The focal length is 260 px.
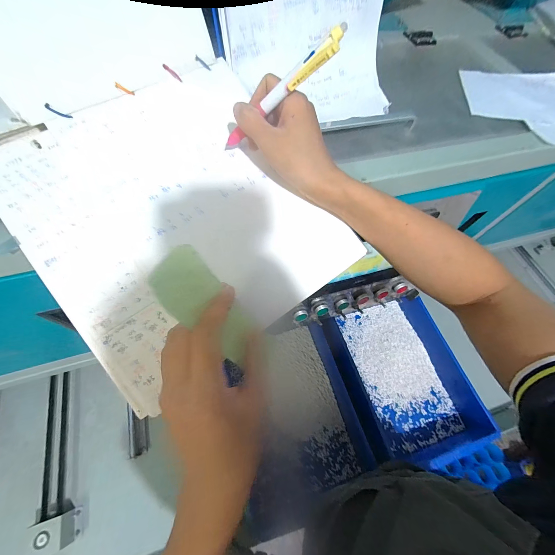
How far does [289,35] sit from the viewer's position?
1.060 ft

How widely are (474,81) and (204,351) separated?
1.940 ft

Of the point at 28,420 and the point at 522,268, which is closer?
the point at 28,420

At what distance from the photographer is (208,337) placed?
174 millimetres

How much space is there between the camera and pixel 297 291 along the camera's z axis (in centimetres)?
27.2

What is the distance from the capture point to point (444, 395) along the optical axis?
70.3 centimetres

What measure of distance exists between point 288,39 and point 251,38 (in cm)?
4.9

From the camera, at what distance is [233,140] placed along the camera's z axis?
27.2 centimetres

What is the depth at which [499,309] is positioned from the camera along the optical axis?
235 mm

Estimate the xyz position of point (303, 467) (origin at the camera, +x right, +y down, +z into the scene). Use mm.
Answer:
(60, 443, 608)

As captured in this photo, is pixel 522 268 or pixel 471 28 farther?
pixel 522 268

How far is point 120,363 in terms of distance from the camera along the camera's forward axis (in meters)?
0.233

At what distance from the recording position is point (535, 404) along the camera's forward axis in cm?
19.5

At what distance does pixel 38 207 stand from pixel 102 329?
0.130 metres

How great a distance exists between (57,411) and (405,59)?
109.3cm

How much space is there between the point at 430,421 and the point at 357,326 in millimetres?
295

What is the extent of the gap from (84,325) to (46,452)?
664 mm

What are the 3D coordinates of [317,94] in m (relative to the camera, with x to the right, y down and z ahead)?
(0.054, -0.248, 0.351)

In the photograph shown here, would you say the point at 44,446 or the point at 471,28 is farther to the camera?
the point at 44,446

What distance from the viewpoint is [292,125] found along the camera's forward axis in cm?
23.8

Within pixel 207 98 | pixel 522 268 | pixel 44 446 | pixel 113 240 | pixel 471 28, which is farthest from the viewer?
pixel 522 268

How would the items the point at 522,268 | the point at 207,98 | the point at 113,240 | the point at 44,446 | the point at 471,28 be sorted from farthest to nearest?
1. the point at 522,268
2. the point at 44,446
3. the point at 471,28
4. the point at 207,98
5. the point at 113,240

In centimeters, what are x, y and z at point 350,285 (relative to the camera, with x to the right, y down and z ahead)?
(13.3, 1.5, 47.3)
